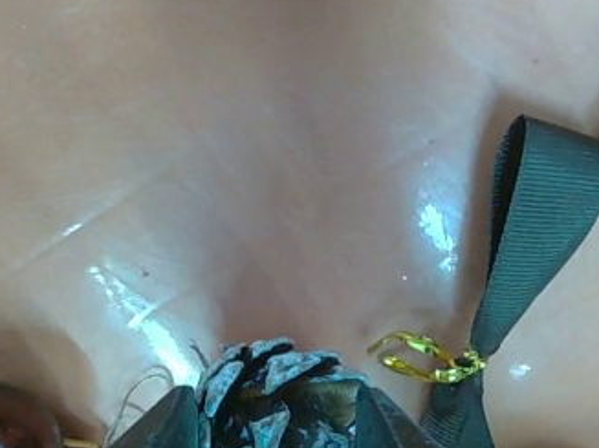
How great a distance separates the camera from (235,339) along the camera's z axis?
0.570 ft

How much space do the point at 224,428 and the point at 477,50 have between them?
0.321 ft

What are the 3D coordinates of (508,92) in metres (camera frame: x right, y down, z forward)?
(0.046, -0.028, 0.162)

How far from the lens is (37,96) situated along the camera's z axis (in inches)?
6.47

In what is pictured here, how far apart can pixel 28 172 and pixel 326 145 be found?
70mm

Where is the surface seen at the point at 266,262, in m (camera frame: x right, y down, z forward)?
(-0.008, 0.009, 0.172)

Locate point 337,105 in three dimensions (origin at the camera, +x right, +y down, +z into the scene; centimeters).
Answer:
(0.8, -2.6, 16.4)

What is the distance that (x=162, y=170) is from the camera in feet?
0.55

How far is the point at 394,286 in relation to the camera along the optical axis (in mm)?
173

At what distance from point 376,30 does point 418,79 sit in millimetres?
14

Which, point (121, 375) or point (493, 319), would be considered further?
point (121, 375)

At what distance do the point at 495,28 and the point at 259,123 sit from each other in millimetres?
54

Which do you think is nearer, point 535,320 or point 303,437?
point 303,437

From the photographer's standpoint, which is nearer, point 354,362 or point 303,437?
point 303,437

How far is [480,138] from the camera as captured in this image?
6.47 inches

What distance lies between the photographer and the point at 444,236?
0.17 metres

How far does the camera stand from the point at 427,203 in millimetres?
167

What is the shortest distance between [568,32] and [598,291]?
0.197 feet

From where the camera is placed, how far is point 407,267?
0.17 m

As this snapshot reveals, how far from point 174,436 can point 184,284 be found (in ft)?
0.21

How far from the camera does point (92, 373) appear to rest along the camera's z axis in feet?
0.59
